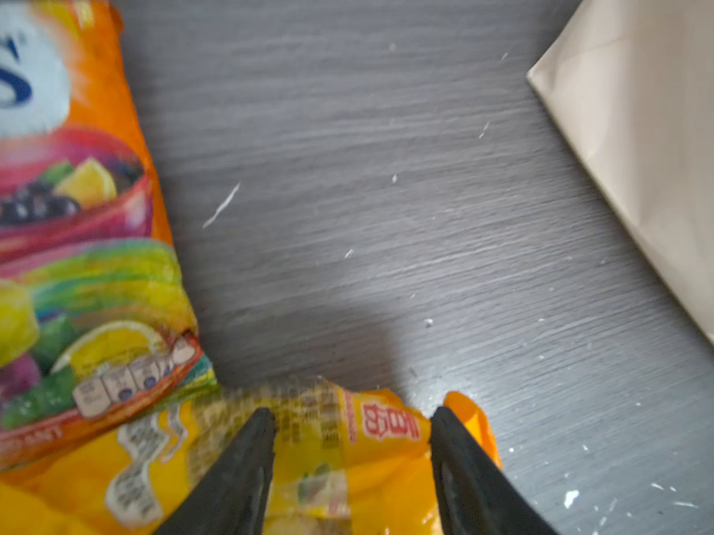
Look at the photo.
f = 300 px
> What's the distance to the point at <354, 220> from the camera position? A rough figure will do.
roughly 145 mm
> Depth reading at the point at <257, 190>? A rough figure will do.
roughly 134 mm
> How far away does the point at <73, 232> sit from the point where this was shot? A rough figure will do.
roughly 96 mm
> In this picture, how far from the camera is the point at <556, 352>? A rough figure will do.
roughly 175 mm
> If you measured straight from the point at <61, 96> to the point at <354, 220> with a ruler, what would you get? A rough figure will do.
roughly 114 mm
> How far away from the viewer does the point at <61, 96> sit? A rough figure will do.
roughly 94 mm
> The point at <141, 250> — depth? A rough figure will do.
roughly 105 mm
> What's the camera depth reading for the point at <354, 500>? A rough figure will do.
roughly 93 mm
